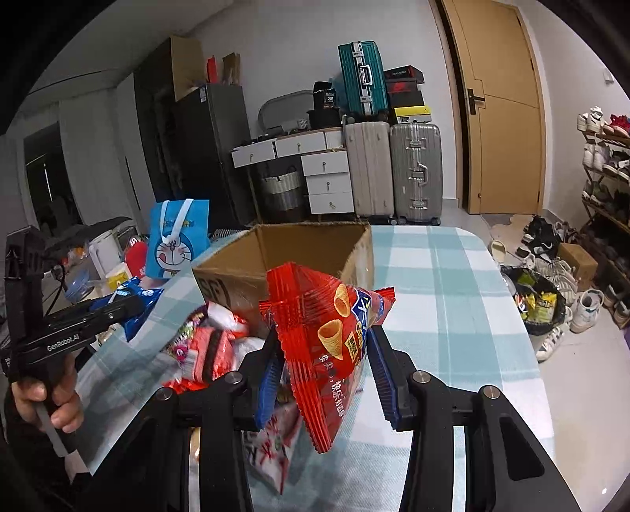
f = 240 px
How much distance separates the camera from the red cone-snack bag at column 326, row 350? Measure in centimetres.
Roughly 8.7 cm
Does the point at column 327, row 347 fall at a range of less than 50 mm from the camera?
No
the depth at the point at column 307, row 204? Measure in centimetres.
Roughly 226.4 cm
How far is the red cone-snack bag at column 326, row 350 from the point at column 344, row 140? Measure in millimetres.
Roughly 1982 mm
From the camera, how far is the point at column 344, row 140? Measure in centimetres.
Roughly 173.7 cm
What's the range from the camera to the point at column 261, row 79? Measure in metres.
Roughly 1.999 m
